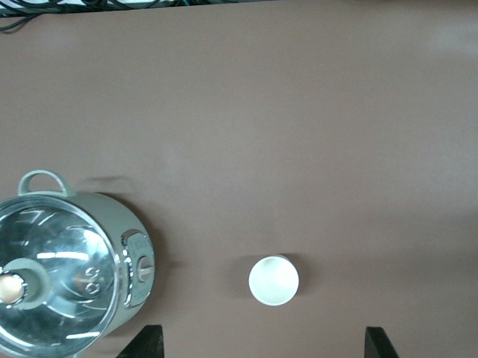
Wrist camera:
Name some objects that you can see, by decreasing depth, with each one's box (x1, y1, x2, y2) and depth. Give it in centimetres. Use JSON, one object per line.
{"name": "white round object", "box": [249, 255, 299, 306], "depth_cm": 53.6}
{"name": "white round object", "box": [0, 273, 24, 304], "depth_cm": 43.1}

